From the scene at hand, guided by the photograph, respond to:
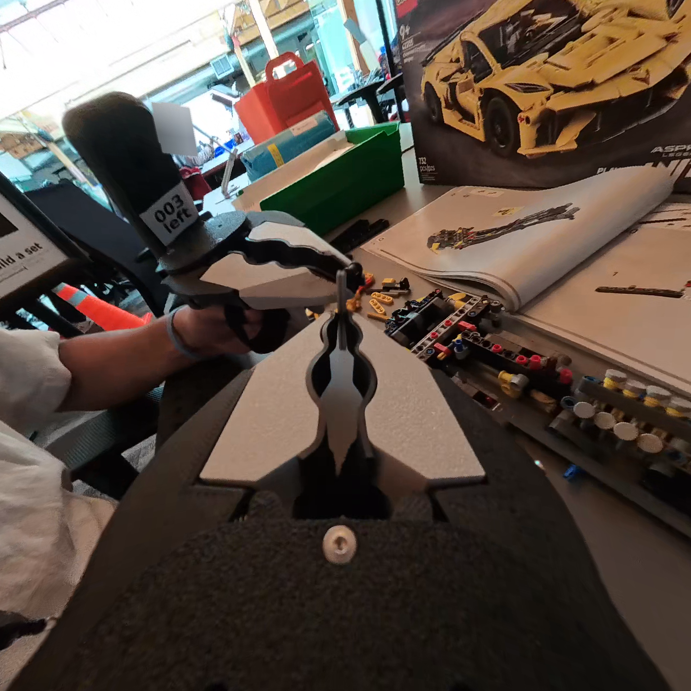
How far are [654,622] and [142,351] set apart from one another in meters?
0.419

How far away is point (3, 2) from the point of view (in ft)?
10.950

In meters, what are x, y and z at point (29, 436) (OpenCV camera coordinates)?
(-0.352, 0.101, 0.323)

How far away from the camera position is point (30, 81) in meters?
4.032

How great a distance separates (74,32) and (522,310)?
6.780 m

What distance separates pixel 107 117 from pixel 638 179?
40.1 centimetres

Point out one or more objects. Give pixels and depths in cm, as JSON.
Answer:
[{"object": "open booklet", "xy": [523, 247], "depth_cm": 25.3}, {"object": "table", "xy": [617, 542], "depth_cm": 13.3}]

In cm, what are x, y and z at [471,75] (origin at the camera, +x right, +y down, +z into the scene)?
(15.6, -33.4, 35.9)

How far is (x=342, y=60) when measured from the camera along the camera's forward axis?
427.5cm

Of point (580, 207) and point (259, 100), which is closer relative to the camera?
point (580, 207)

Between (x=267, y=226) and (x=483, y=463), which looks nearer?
(x=483, y=463)

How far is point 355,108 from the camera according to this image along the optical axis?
143.35 inches

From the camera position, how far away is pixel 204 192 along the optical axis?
277.4cm

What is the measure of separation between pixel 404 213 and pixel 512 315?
0.992 feet

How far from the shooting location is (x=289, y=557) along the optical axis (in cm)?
4.8

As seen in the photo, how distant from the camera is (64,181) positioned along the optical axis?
1.210 metres

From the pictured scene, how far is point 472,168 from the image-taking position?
430 millimetres

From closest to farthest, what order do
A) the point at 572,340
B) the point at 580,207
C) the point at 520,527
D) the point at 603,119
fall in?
1. the point at 520,527
2. the point at 572,340
3. the point at 580,207
4. the point at 603,119
